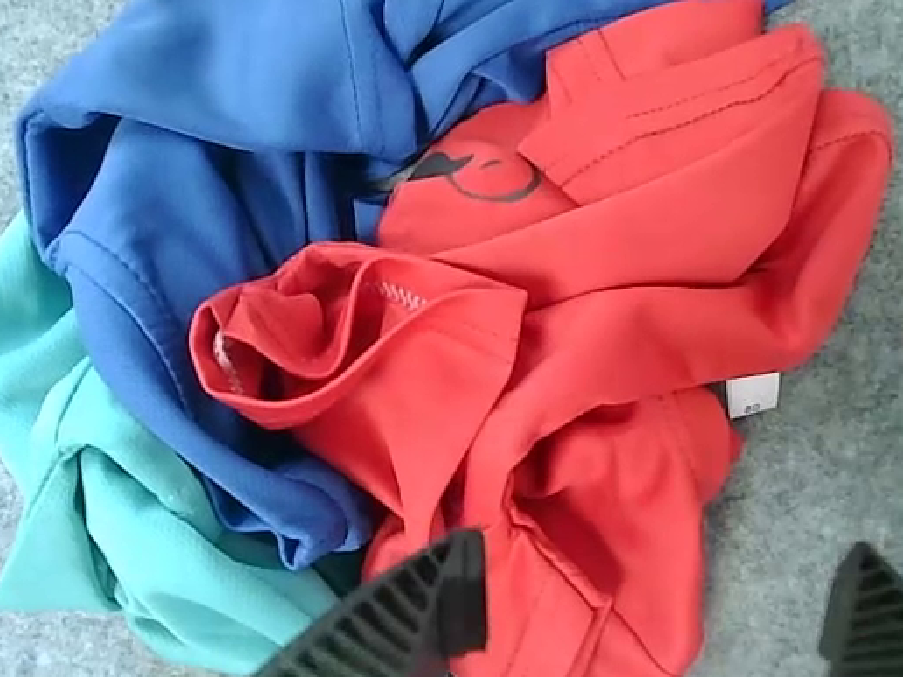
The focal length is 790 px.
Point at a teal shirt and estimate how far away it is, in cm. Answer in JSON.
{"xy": [119, 532], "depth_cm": 18.3}
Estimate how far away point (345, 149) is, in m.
0.223
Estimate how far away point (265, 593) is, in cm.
19.3
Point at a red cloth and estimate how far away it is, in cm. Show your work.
Position in the image: (636, 237)
Edges: (366, 569), (886, 122)
Span in the image = √((886 - 366)² + (569 - 122)²) = 686 px
Physical span ≈ 18.3 cm
Depth = focal length × physical span / span in the image = 790 × 18.3 / 686 = 21.1 cm
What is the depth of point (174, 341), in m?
0.187
